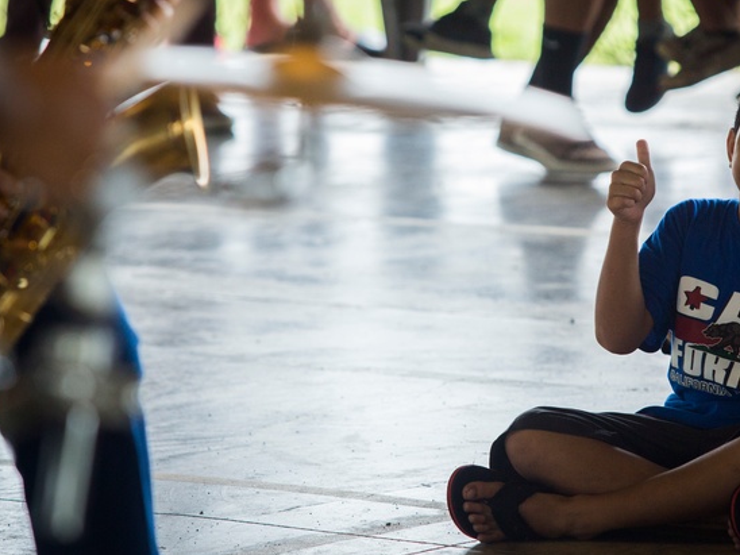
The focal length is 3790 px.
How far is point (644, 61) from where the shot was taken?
47.4 ft

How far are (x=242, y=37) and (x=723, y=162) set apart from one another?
997 cm

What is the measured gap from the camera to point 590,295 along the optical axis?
9.27 metres

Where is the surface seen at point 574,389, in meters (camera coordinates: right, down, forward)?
(0.40, 0.22, 7.42)

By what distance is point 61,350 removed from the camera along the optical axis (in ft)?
13.2

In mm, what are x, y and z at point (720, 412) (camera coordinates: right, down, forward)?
(550, 212, 5941)

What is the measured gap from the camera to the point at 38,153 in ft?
9.78

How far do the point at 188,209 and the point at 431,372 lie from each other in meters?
4.35

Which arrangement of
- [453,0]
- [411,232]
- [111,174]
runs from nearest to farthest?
[111,174], [411,232], [453,0]

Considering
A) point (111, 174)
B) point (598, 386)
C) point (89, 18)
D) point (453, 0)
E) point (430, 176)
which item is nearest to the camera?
point (111, 174)

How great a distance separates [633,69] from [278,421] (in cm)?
765

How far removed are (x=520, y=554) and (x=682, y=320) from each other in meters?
0.60

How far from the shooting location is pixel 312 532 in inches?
225

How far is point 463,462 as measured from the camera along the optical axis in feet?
21.2

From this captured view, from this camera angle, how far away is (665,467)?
5855 millimetres

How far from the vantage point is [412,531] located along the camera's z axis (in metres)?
5.77

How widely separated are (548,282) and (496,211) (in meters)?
2.18

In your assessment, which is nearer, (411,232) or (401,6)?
(411,232)

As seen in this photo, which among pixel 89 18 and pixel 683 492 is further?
pixel 683 492

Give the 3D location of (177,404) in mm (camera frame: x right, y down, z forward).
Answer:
(-372, 246, 7361)

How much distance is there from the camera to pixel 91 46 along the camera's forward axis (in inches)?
187

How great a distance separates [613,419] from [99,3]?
1.43 meters

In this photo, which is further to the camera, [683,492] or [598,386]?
[598,386]
